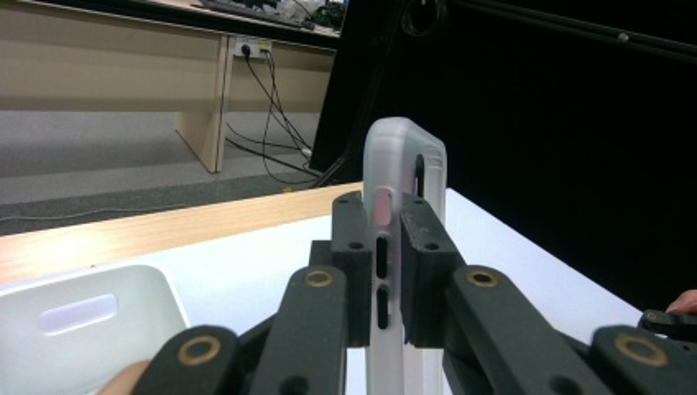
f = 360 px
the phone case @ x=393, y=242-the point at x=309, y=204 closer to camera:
The phone case @ x=393, y=242.
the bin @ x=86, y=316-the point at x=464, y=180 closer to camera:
The bin @ x=86, y=316.
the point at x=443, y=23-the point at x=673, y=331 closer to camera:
The point at x=673, y=331.
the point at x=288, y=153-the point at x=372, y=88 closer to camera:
The point at x=372, y=88.
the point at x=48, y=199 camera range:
1.36 m.
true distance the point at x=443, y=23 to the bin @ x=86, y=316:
1.31 m.
